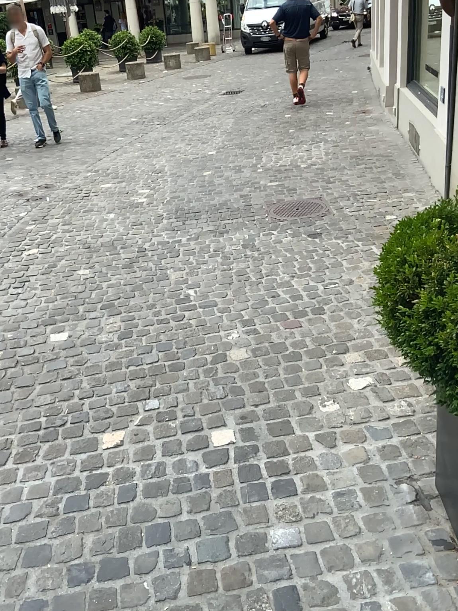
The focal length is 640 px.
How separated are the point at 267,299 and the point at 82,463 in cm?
157

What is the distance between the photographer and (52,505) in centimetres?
230

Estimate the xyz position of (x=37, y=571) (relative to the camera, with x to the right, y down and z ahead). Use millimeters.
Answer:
(-605, 840, 2034)

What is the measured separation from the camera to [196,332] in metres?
3.43

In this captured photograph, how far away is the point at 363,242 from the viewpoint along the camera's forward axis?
4.32 metres

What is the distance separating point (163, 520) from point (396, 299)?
3.82 feet

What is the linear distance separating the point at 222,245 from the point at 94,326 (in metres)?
1.32

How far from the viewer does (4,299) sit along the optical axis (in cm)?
411

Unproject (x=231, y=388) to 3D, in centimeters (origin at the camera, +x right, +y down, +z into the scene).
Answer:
(1, 37, 288)

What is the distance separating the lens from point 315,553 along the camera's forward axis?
1.99m

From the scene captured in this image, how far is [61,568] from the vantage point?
204cm

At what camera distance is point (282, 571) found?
194cm

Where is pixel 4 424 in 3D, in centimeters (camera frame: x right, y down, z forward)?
(-99, 52, 281)

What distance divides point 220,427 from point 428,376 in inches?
51.1

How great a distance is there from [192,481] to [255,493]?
24cm

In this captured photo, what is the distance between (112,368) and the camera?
3164 millimetres

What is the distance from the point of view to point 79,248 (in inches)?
192

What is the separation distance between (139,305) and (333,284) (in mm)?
1160
